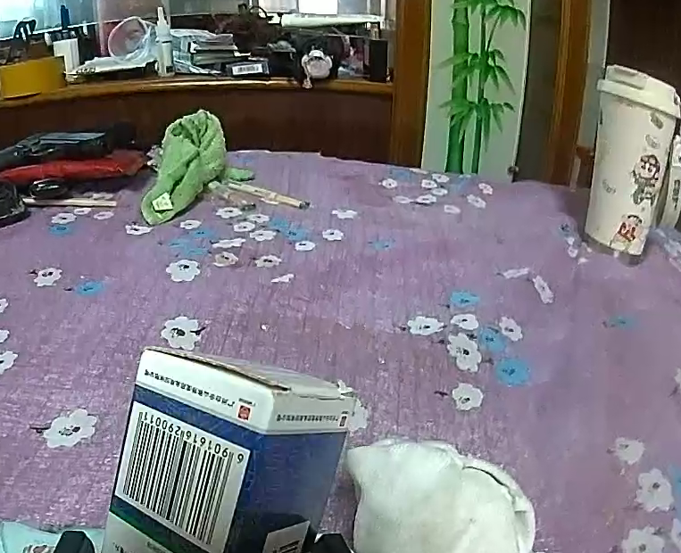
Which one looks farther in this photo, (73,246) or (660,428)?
(73,246)

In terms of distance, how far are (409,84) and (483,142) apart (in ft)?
0.792

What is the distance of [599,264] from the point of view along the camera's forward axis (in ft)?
1.559

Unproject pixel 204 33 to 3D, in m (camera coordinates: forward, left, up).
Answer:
(0.779, 0.183, 0.387)

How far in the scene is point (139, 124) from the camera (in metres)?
0.736

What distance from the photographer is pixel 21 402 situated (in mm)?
226

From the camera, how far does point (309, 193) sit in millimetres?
541

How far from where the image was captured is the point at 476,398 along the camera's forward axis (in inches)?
10.88

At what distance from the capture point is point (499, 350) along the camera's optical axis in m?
0.323

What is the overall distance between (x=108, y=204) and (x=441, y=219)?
0.310m

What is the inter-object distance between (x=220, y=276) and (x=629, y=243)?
40.3 centimetres

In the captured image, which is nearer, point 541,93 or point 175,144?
point 175,144

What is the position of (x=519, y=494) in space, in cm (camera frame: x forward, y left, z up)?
(16.9, -6.4, -6.9)

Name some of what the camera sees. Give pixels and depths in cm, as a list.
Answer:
- tilted blue-and-white carton (219,529): 8.8 cm
- white tissue wad (442,529): 15.0 cm

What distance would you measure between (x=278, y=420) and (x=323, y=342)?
21.4 centimetres

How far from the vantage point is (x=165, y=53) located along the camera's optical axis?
0.753 metres

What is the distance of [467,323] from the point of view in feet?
1.126
